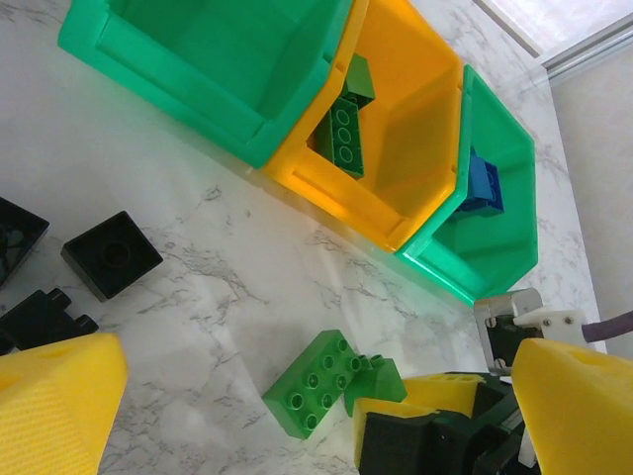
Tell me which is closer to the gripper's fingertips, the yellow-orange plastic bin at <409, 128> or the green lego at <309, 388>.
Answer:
the green lego
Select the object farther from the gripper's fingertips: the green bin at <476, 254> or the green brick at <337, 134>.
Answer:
the green bin
